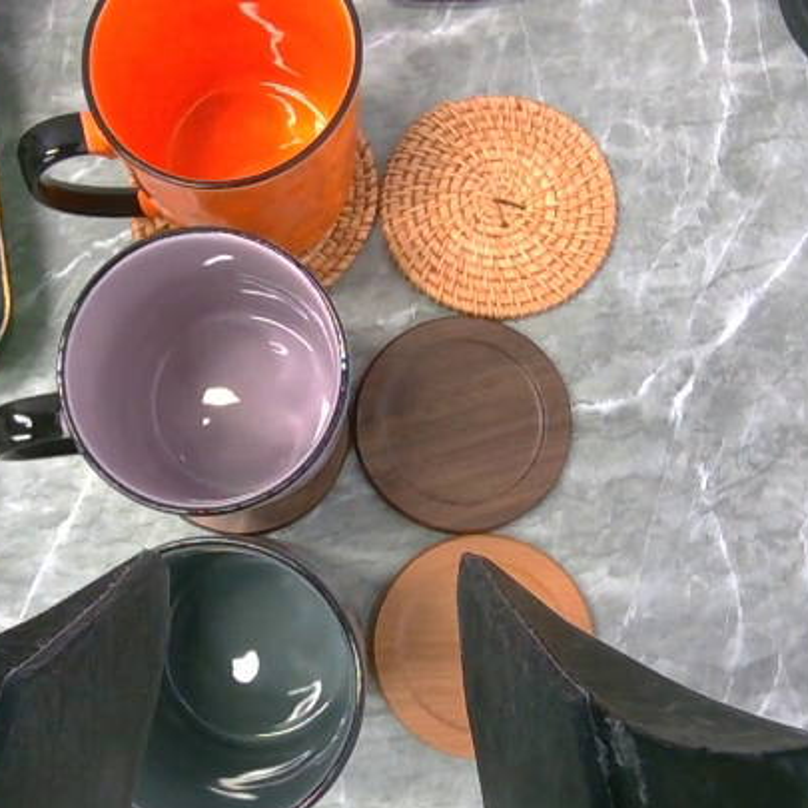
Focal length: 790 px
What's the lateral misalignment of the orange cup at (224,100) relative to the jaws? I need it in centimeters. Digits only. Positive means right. -4.4
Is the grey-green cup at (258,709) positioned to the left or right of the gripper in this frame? left
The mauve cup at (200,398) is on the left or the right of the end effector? left
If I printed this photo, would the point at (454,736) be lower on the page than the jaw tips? yes
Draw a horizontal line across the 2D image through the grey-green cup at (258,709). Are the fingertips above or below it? above
